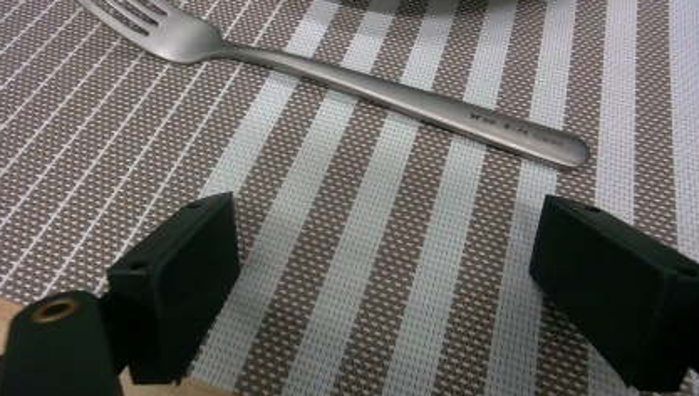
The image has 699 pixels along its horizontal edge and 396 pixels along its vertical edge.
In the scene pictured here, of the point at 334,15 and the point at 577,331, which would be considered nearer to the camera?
the point at 577,331

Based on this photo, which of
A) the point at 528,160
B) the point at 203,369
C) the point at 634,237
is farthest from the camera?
the point at 528,160

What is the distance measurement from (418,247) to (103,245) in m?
0.091

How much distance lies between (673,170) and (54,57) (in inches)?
8.59

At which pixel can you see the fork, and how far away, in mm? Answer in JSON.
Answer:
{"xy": [362, 89], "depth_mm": 123}

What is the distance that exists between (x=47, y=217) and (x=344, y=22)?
12.1cm

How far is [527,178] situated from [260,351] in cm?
9.2

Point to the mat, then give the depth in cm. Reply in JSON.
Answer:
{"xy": [371, 249], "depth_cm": 10.3}

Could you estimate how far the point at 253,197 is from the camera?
4.34 inches

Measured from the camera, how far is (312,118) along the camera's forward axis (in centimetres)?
12.2

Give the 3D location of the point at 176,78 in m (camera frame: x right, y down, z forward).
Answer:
(-0.063, -0.043, 0.131)

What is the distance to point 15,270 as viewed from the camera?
0.101 m

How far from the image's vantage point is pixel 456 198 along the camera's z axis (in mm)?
109

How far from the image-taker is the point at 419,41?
138 millimetres

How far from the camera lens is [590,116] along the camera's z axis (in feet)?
0.401

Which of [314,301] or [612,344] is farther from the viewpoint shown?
[314,301]

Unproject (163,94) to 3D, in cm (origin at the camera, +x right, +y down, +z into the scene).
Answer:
(-6.6, -3.6, 12.7)

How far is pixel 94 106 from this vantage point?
0.412ft

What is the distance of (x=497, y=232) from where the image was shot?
0.105 metres
